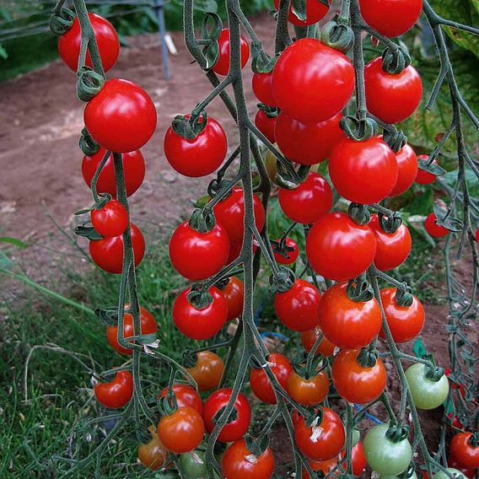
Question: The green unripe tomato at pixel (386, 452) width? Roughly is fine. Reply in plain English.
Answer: Probably around 2 cm.

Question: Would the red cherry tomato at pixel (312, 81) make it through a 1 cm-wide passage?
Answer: no

